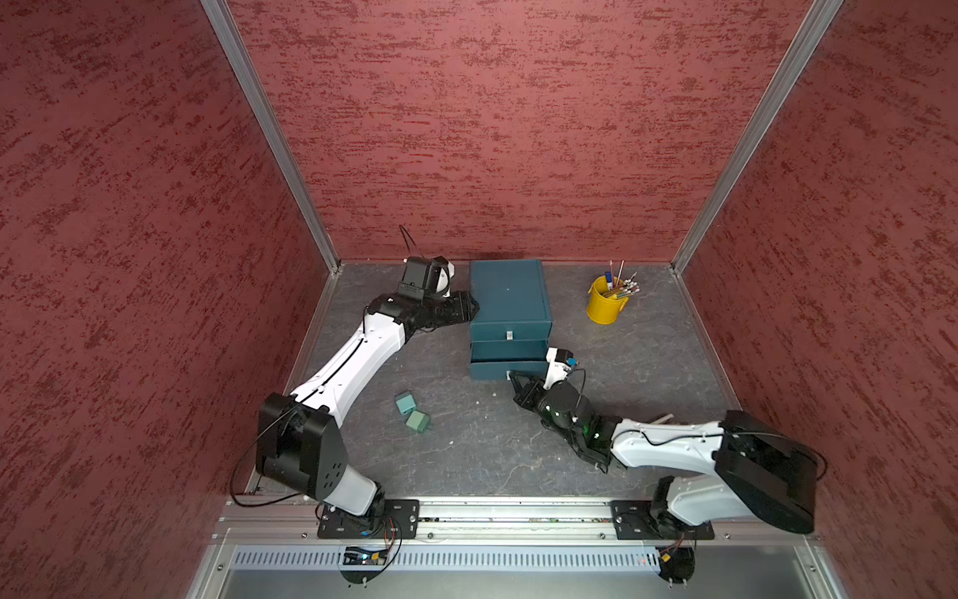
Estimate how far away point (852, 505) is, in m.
0.67
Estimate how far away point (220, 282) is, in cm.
75.0
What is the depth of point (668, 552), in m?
0.73
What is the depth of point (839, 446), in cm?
69.2
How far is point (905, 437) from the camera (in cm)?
58.7
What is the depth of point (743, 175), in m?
0.96
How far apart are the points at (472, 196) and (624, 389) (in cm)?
68.3
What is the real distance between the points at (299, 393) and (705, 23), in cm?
100.8
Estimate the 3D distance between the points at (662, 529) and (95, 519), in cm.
89.8
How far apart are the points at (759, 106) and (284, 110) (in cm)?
114.8
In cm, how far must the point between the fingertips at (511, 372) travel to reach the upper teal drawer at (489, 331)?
10.7
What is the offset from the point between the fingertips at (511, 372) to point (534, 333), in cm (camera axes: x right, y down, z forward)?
5.4, -8.9, 1.2
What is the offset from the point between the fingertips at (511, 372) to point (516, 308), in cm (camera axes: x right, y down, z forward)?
1.1, -14.7, 0.8
